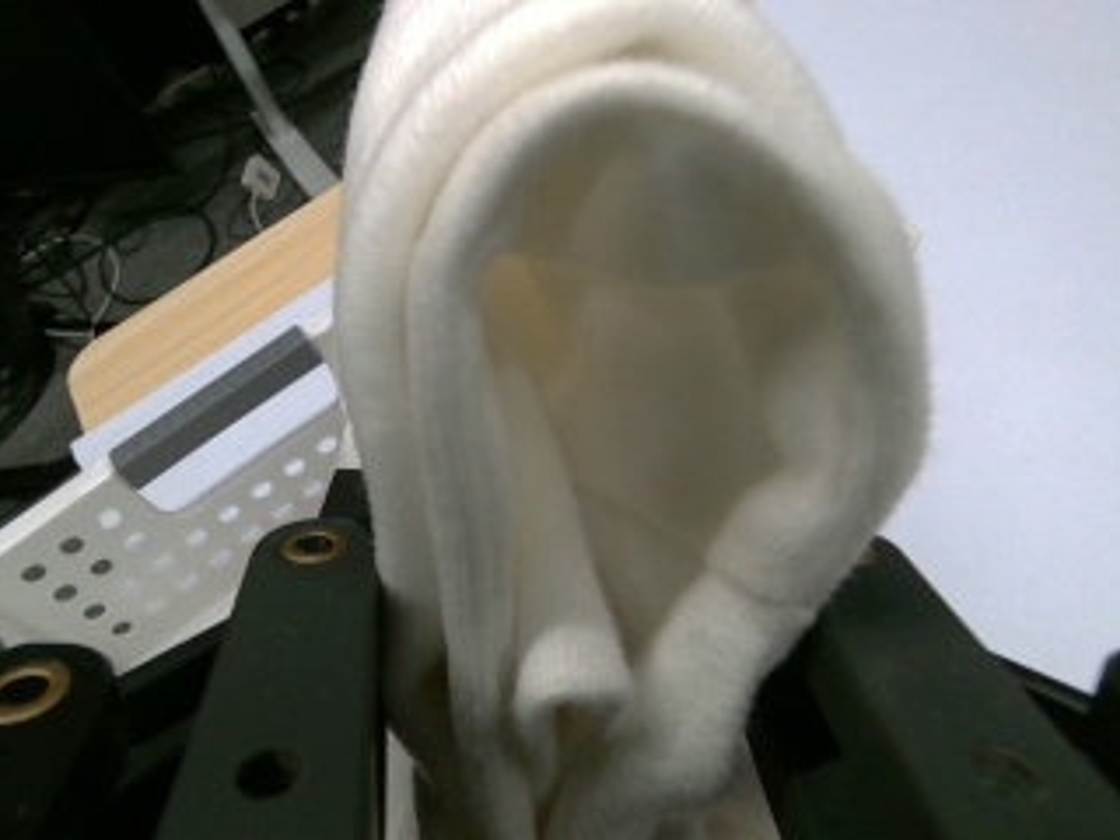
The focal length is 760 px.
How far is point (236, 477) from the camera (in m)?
0.28
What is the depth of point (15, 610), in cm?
25.7
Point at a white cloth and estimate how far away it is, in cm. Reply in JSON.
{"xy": [677, 446], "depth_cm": 7.3}
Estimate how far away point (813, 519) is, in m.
0.06
